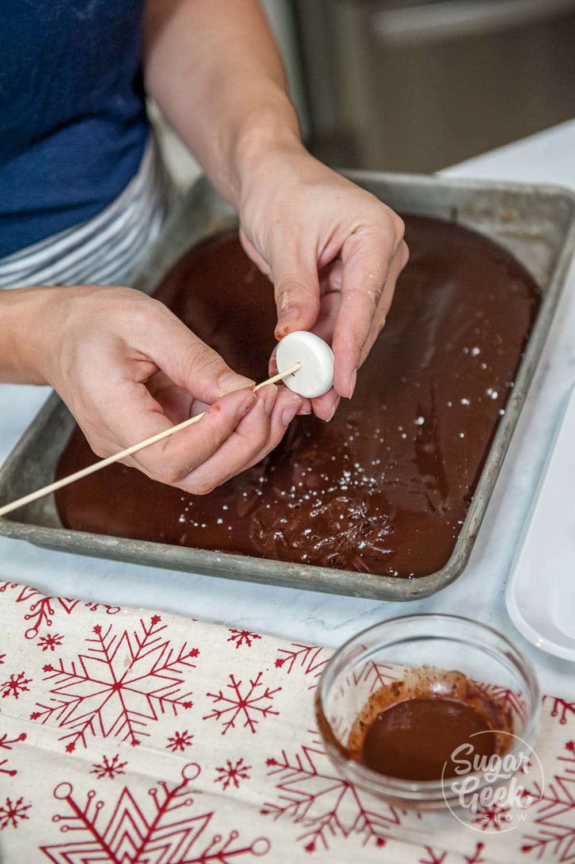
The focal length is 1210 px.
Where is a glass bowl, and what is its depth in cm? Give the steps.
Pixel: (440, 669)
Edges: (315, 713), (535, 676)
Span in the image = sqrt((535 - 315)^2 + (713 - 676)^2) = 223 px
Physical span ≈ 11.3 cm
Distance = focal length * physical span / span in the image = 1210 * 11.3 / 223 = 61.3 cm
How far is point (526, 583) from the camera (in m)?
0.656
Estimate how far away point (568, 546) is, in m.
0.673
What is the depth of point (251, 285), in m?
0.852
